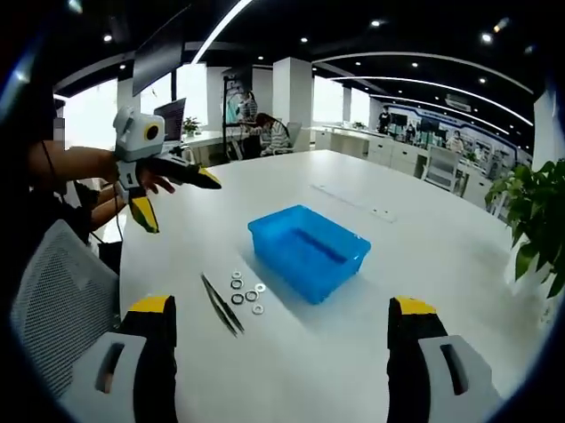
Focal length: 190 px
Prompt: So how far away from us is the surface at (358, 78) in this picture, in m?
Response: 4.35

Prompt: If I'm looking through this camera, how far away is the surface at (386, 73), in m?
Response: 3.45

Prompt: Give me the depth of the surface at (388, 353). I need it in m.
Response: 0.15

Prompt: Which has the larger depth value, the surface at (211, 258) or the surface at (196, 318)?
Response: surface at (211, 258)

